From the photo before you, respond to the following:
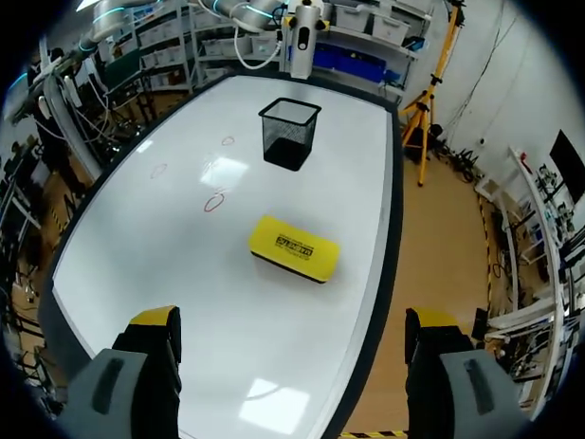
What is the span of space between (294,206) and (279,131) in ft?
0.386

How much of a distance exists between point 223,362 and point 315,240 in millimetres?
193

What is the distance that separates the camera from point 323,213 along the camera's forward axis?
0.981ft

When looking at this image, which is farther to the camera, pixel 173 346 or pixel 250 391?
pixel 250 391

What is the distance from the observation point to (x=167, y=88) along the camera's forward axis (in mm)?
2161

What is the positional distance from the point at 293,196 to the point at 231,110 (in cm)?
32.3

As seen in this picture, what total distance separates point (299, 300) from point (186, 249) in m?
0.171

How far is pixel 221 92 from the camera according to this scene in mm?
512

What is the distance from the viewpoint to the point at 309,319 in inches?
8.68

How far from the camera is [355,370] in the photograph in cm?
18.7

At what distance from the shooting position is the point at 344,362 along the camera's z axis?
19.2cm

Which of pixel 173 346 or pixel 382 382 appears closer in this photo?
pixel 173 346

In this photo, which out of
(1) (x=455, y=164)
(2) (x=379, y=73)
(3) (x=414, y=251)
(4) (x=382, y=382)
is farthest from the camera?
(1) (x=455, y=164)

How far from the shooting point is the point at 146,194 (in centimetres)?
29.8

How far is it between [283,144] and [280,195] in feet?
0.272

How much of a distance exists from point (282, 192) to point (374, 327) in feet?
0.788

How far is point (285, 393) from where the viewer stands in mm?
169

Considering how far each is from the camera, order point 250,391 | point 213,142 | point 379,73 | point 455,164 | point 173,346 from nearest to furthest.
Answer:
point 173,346 < point 250,391 < point 213,142 < point 379,73 < point 455,164

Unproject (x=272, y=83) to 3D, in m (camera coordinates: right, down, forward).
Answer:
(-0.066, -0.450, 0.551)

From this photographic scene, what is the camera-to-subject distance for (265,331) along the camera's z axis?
0.688ft

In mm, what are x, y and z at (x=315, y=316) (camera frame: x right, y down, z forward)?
(28, 118, 223)

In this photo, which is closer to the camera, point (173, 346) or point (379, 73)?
point (173, 346)

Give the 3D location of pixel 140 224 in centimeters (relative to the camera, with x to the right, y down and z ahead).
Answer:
(-25.7, 0.6, 26.8)
